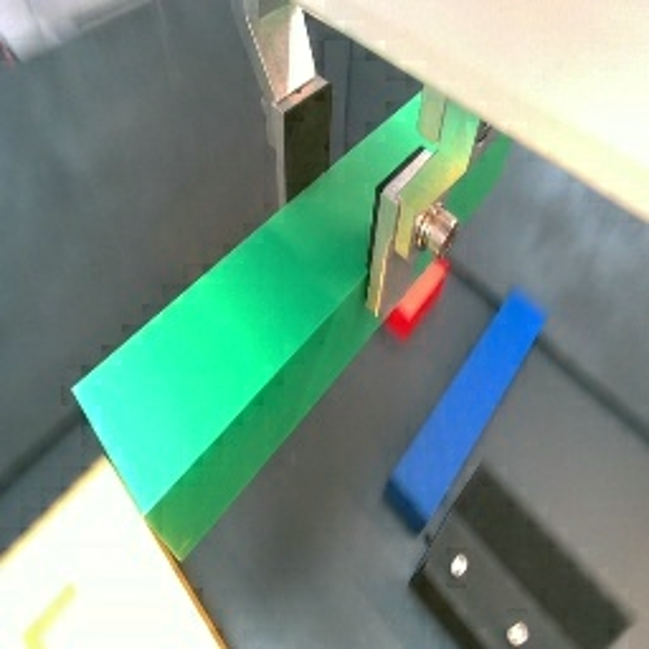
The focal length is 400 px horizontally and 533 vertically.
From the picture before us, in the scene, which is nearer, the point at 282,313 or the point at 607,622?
the point at 282,313

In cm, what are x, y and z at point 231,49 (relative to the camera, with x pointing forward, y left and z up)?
(40.6, 8.7, 21.5)

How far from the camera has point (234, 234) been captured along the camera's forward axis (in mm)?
422

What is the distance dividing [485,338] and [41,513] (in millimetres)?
395

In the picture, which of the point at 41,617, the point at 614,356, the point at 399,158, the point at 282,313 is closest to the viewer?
the point at 282,313

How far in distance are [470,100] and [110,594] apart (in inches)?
11.23

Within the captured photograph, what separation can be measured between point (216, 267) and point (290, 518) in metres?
0.224

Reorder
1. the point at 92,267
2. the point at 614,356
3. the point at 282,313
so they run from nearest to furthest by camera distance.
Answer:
the point at 282,313
the point at 92,267
the point at 614,356

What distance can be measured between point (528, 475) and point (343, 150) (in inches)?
13.91

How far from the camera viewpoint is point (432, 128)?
12.6cm

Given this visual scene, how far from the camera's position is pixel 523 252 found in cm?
41.0

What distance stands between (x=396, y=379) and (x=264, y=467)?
0.456ft

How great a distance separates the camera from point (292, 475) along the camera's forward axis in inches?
13.38

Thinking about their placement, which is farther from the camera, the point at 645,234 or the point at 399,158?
the point at 645,234

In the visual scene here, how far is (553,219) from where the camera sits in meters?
0.390

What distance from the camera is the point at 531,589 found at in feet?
0.977

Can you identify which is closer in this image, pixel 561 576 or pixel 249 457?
pixel 249 457

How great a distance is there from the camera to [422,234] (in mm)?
123

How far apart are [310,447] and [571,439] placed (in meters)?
0.241

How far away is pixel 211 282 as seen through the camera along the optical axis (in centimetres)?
14.3

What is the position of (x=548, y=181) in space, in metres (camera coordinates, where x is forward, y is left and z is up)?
(0.385, -0.227, 0.107)

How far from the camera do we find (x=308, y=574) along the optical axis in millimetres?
307

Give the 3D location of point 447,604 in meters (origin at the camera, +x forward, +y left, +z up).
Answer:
(0.264, -0.087, -0.139)
